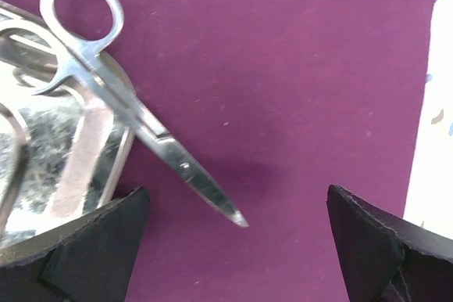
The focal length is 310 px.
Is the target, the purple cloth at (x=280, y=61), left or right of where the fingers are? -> Looks like right.
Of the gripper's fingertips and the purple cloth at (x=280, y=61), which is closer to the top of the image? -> The purple cloth at (x=280, y=61) is closer to the top edge than the gripper's fingertips.
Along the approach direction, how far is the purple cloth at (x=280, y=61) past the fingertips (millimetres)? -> That'd be 67 mm.
